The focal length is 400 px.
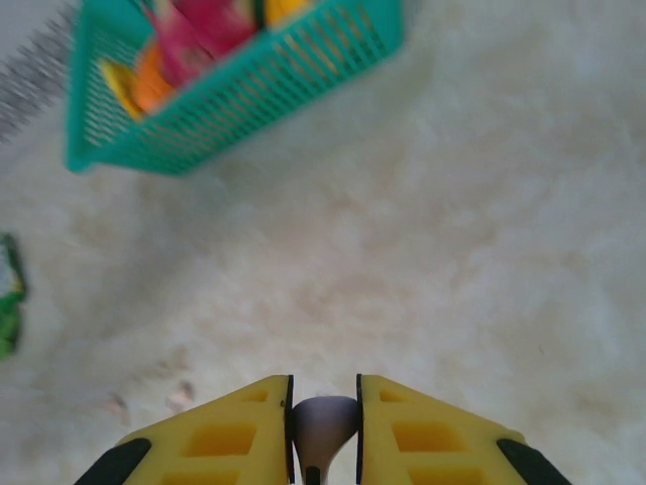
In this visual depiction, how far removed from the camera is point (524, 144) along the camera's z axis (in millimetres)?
274

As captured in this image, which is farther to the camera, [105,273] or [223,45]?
[105,273]

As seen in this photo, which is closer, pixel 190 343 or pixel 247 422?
pixel 247 422

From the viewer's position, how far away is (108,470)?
55mm

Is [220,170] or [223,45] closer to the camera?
[223,45]

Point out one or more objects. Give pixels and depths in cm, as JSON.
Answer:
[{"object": "lilac earbud", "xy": [325, 429], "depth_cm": 8.6}]

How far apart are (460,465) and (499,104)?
292mm

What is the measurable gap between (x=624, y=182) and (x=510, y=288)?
3.64 inches

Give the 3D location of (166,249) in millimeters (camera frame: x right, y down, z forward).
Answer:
(-169, 2, 426)

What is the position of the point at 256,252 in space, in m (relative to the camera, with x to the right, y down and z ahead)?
(-0.060, 0.005, 0.363)

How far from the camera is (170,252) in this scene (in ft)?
1.379

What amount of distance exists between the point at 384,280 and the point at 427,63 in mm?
187

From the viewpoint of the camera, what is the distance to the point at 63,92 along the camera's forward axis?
577 mm

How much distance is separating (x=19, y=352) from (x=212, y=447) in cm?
58.5

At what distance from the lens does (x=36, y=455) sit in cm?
43.5

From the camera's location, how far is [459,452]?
2.40 inches

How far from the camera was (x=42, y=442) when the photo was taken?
43.7 centimetres

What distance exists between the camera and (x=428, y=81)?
325mm
